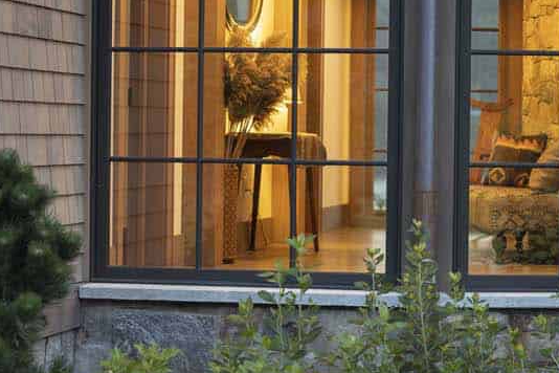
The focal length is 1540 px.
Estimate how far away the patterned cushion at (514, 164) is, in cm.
629.3
